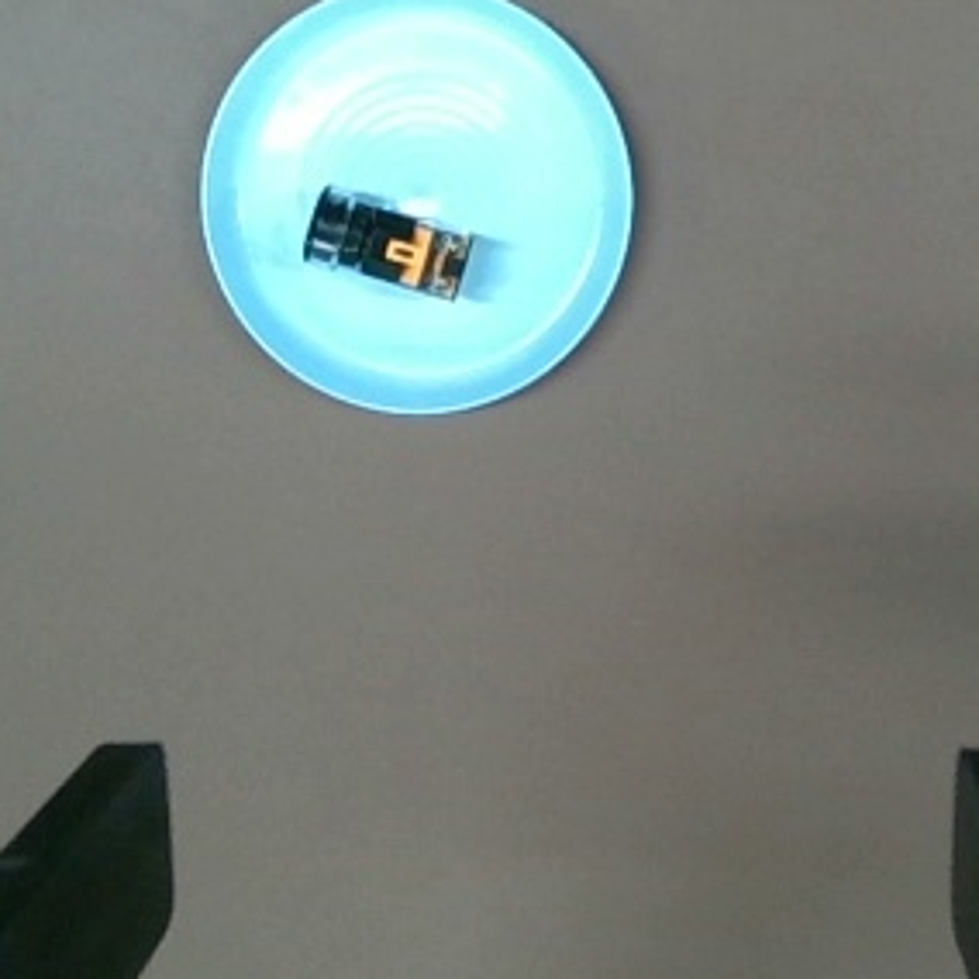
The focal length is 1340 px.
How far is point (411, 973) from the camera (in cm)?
62.1
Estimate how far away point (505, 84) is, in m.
0.582
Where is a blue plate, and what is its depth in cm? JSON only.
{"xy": [432, 98], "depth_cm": 58.4}
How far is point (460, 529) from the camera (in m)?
0.604
